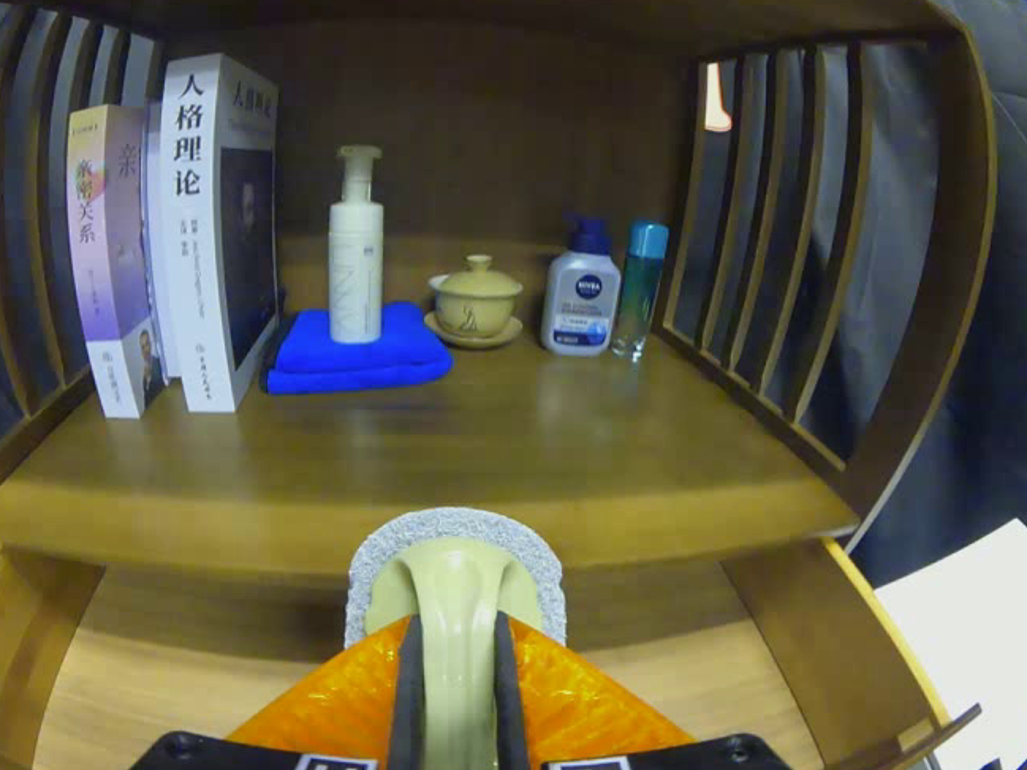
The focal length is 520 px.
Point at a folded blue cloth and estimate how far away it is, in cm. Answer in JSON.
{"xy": [360, 358], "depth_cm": 36.6}
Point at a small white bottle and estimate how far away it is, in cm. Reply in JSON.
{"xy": [581, 291], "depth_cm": 42.0}
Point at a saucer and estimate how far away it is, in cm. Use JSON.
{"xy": [494, 340], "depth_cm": 44.3}
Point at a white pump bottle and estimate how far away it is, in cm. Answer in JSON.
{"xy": [355, 247], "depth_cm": 36.8}
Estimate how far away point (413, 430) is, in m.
0.324
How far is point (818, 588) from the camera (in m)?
0.258
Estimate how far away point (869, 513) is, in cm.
24.7
